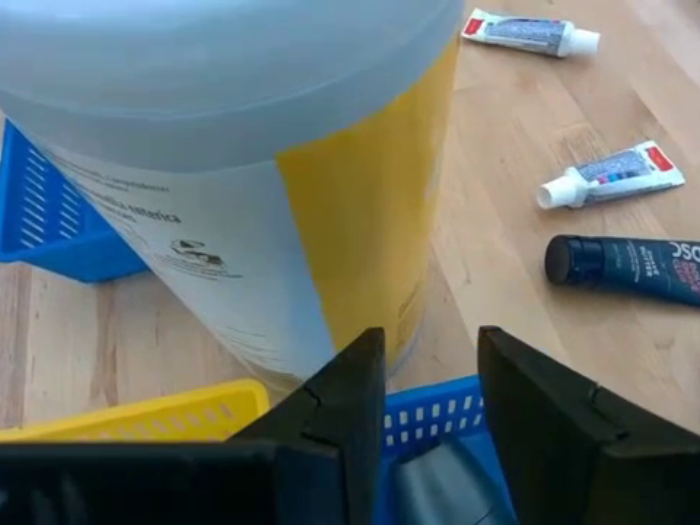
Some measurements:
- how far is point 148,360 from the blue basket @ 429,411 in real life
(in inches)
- Roughly 6.2 in
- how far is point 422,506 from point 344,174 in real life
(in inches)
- Roughly 5.8 in
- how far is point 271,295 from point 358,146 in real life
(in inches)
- Roughly 2.1 in
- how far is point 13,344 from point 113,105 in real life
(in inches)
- Roughly 10.2 in
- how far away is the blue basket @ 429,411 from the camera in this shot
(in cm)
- Roughly 19.3 cm
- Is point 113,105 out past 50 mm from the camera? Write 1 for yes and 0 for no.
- 1
